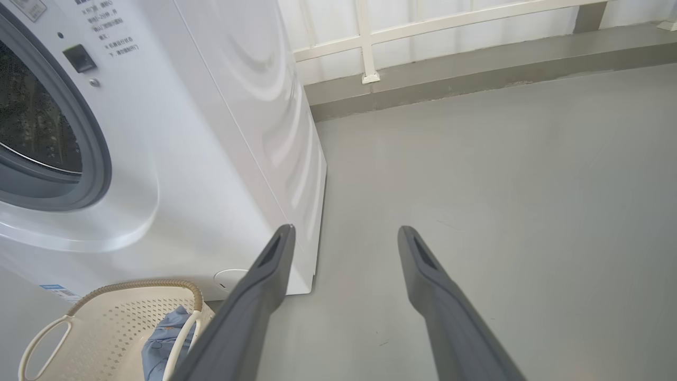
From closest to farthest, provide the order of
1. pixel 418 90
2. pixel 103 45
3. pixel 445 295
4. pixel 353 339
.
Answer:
pixel 445 295 → pixel 103 45 → pixel 353 339 → pixel 418 90

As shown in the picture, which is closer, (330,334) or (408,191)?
(330,334)

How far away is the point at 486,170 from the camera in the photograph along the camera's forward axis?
2.088 feet

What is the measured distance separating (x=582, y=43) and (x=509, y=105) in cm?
42.1

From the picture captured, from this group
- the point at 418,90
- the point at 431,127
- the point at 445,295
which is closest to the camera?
the point at 445,295

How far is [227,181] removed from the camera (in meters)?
0.30

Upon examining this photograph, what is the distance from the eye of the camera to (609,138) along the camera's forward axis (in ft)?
2.01

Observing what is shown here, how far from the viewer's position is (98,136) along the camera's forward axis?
0.29m

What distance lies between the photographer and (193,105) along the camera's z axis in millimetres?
240

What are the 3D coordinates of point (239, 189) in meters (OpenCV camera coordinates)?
(-0.112, 0.001, 0.307)

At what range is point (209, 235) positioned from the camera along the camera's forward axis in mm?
368

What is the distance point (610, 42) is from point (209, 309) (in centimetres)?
141.9

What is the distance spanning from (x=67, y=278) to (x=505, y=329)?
2.521 ft

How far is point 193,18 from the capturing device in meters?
0.24

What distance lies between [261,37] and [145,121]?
0.23 meters

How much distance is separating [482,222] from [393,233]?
7.10 inches

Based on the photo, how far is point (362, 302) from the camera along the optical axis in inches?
18.41

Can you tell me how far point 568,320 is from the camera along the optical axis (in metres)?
0.37

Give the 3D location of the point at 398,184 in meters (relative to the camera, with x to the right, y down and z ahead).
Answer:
(0.159, -0.012, 0.677)

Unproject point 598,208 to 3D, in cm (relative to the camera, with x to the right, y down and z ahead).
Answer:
(50.7, 3.8, 48.7)

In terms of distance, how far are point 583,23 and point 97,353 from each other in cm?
172.6

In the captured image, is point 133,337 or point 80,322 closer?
point 80,322

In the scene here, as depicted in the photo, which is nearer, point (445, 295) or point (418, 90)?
point (445, 295)
